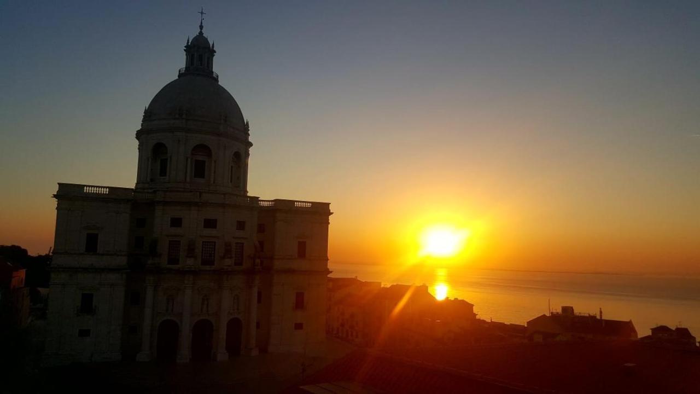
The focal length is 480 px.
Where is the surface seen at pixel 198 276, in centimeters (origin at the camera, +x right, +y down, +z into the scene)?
(-1177, 613, 3700)

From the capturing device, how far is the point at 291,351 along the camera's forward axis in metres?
40.4

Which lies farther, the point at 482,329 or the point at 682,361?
the point at 482,329

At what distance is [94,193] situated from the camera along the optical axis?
36031 millimetres

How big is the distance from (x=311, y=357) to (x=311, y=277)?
665 cm

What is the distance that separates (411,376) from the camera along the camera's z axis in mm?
17234

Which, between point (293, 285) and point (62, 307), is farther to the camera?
point (293, 285)

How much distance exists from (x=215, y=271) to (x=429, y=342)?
27.8 metres

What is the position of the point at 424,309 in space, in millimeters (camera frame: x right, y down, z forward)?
(11714, 17636, 74875)

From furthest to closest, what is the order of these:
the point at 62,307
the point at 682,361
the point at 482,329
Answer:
the point at 482,329 > the point at 62,307 > the point at 682,361

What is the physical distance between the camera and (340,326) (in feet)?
253

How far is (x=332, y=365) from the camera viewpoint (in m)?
20.1

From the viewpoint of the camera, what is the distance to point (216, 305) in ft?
124

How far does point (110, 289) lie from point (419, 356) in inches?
1004

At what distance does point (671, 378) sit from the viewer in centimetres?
1856

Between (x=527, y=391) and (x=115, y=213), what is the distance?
32231mm

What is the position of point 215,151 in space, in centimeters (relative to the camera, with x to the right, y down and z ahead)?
(-1179, -394, 4172)

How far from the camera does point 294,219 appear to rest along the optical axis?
4234 cm

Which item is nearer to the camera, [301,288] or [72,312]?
[72,312]

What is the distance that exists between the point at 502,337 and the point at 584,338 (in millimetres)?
20669

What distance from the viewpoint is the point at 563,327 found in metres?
63.1

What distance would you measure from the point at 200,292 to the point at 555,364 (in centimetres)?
2671

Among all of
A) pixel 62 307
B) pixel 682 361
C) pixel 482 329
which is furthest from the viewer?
pixel 482 329
